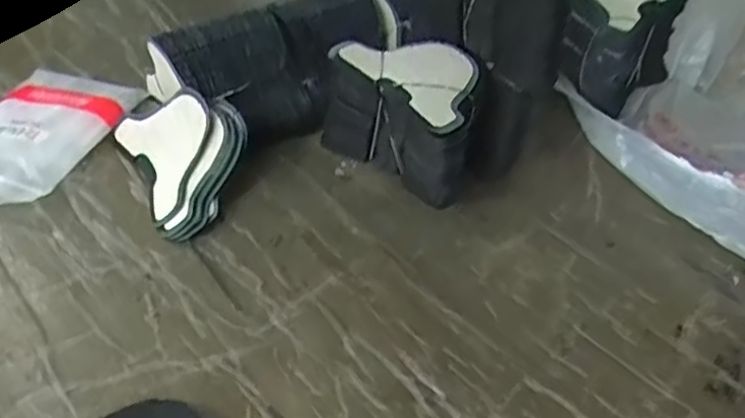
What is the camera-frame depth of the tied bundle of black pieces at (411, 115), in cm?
56.4
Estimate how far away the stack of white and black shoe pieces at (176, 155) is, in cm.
54.8
